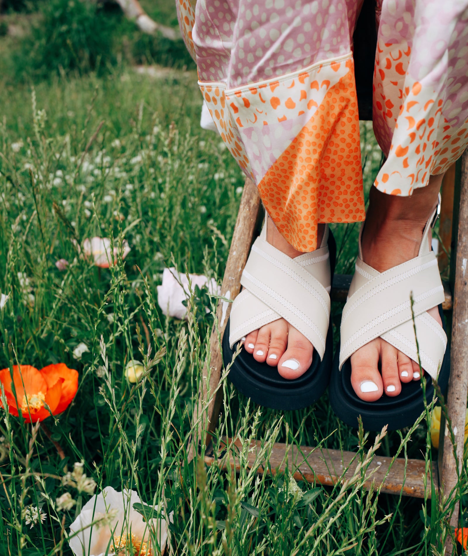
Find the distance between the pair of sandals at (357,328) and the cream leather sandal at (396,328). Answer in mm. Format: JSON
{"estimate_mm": 33}

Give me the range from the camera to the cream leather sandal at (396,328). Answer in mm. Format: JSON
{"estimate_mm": 577}

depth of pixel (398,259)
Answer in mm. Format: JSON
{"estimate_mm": 607}

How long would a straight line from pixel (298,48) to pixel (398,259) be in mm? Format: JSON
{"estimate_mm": 213}

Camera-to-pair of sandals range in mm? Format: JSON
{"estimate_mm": 586}

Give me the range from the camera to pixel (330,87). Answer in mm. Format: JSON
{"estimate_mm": 515}

